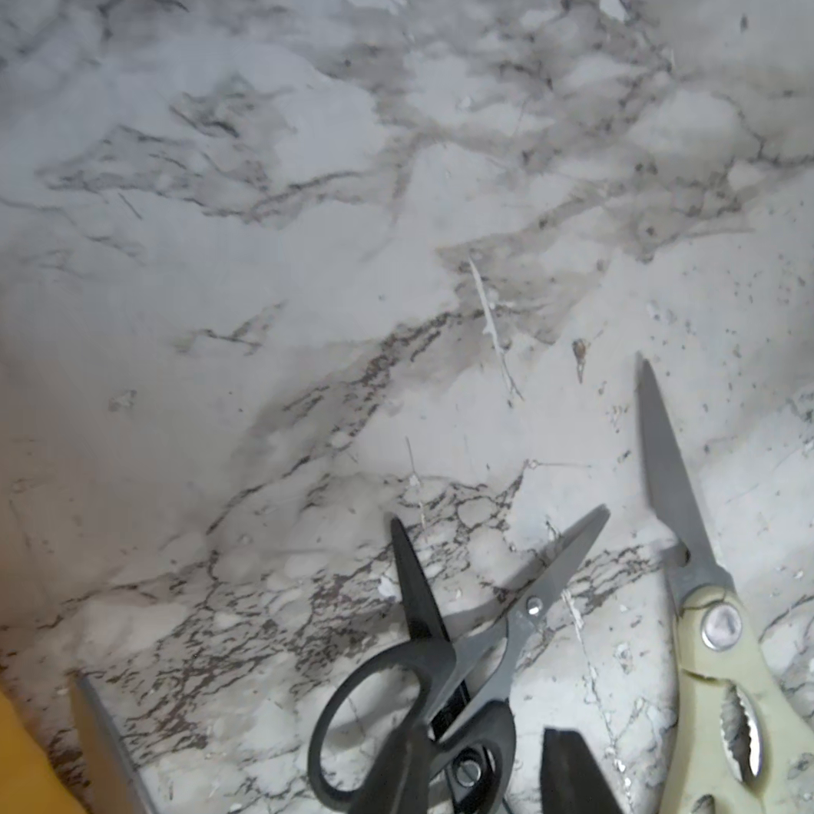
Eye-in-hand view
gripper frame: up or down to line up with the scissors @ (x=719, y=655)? Move the gripper down.
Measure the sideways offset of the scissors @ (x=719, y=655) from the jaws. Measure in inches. Best guess: 3.1 in right.
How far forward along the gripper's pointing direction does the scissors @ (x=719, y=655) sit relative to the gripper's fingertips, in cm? 6.3 cm.
